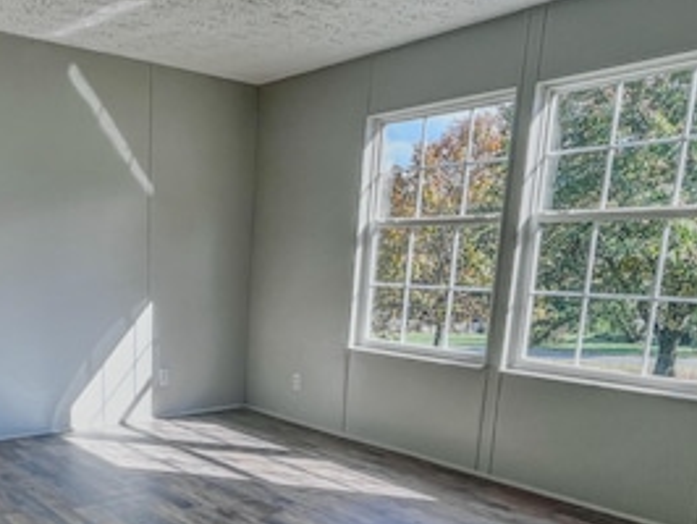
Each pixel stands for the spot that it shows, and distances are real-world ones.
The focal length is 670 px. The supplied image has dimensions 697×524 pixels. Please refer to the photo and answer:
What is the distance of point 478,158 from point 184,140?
210 cm

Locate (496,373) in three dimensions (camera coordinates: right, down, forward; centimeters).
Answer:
(80, 69, 418)

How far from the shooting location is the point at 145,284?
491cm

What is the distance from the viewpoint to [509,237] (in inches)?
166

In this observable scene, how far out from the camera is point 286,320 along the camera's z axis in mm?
5364

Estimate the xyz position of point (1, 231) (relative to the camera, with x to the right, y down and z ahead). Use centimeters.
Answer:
(-223, -21, 405)

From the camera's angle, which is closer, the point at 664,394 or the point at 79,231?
the point at 664,394

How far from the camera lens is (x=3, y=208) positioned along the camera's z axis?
406 centimetres

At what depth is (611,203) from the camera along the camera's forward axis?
3.94 m

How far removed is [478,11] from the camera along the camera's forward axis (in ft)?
13.9

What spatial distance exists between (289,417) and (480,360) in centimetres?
172

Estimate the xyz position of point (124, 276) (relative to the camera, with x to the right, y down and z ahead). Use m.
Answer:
(-1.65, 0.10, 4.76)

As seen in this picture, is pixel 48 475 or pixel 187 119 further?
pixel 187 119

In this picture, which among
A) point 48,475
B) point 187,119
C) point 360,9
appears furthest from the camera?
point 187,119

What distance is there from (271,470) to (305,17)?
102 inches

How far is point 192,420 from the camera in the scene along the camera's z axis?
5.05m

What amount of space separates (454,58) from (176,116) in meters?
1.94

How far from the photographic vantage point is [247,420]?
5.17 meters

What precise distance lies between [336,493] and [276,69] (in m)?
3.13

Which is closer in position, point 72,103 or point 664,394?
point 664,394

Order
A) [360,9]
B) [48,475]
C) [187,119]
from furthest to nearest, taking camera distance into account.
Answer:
[187,119]
[360,9]
[48,475]

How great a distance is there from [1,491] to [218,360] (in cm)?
251

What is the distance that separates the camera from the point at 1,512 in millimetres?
2802
